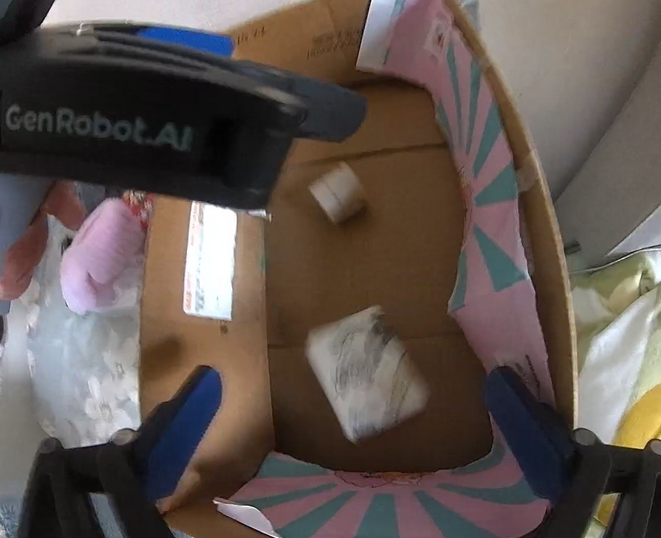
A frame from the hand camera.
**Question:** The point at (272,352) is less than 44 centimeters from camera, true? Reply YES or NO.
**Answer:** YES.

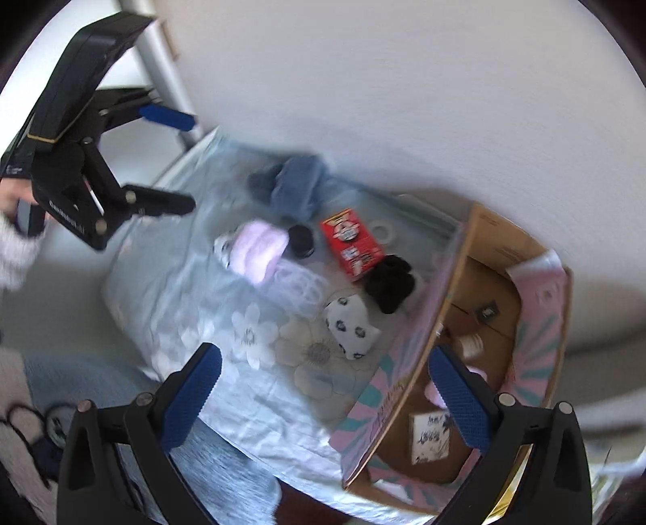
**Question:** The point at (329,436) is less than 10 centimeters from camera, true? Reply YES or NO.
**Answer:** NO.

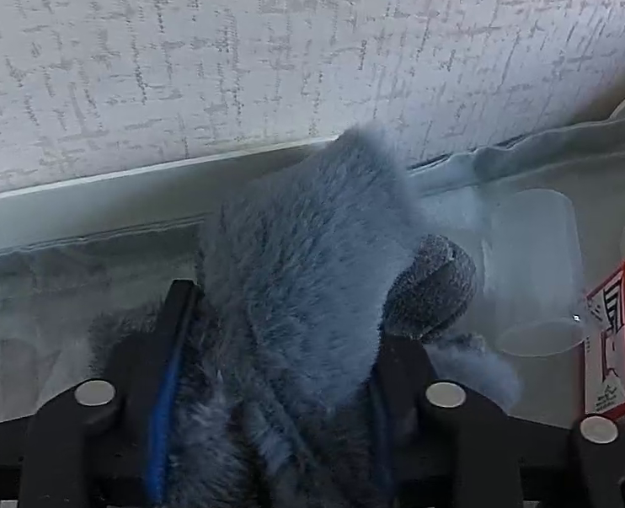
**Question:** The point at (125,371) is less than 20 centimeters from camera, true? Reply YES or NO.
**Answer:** YES.

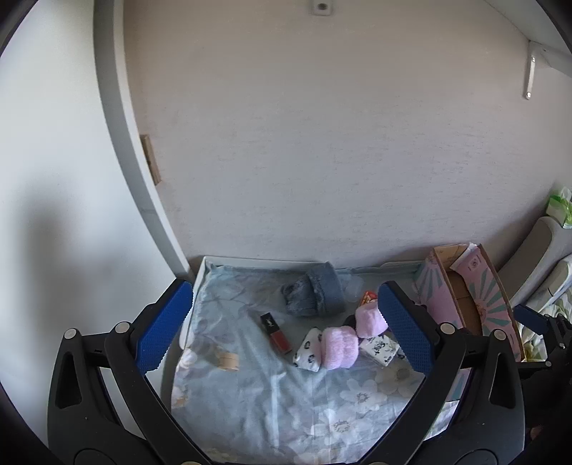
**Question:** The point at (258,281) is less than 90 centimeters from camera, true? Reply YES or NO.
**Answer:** YES.

